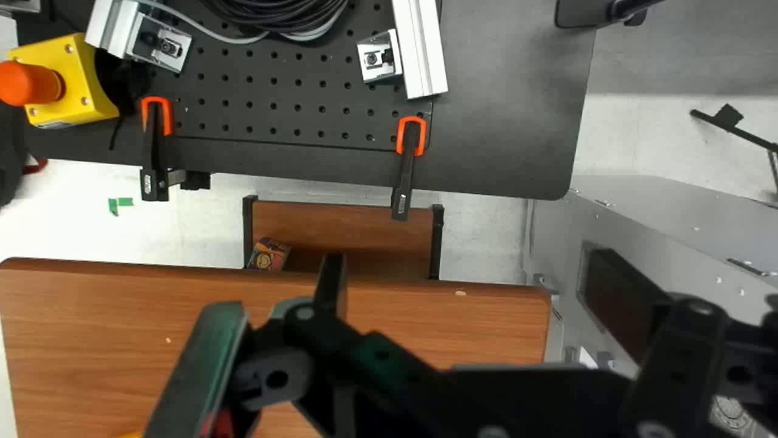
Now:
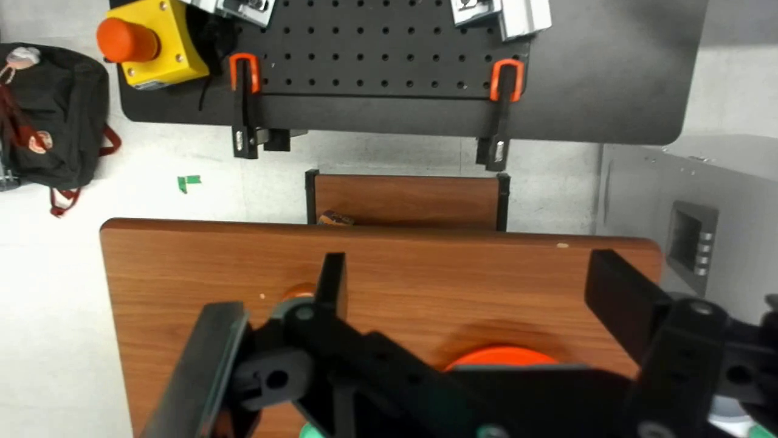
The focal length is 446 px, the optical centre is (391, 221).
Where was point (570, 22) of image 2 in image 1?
[470, 83]
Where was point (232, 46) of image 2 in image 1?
[145, 89]
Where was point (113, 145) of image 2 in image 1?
[38, 163]
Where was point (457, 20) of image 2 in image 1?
[365, 78]
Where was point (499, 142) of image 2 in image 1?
[402, 195]
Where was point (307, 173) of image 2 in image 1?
[245, 198]
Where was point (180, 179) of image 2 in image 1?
[111, 200]
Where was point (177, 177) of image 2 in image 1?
[108, 198]
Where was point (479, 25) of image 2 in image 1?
[386, 83]
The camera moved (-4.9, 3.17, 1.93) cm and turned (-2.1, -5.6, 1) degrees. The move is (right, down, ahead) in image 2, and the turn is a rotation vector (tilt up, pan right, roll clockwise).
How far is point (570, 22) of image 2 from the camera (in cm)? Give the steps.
In image 1: (470, 83)
Lens distortion: small
Corrected for the turn = (470, 83) rotated by (2.1, 5.6, -1) degrees = (515, 60)
Shift in x = 515 - 570 = -55 px
Pixels from centre = 515 - 391 = 124 px
Depth = (focal length * move right - pixels from centre * move ahead) / shift = (446 * (-4.9) - 124 * 1.93) / (-55) = (-2185.4 - 239.32) / (-55) = -2424.72 / (-55) = 44.1 cm
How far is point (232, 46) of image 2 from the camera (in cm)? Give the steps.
In image 1: (145, 89)
Lens distortion: small
Corrected for the turn = (145, 89) rotated by (2.1, 5.6, -1) degrees = (195, 82)
Shift in x = 195 - 232 = -37 px
Pixels from centre = 195 - 391 = -196 px
Depth = (focal length * move right - pixels from centre * move ahead) / shift = (446 * (-4.9) - (-196) * 1.93) / (-37) = (-2185.4 - (-378.28)) / (-37) = -1807.12 / (-37) = 48.8 cm
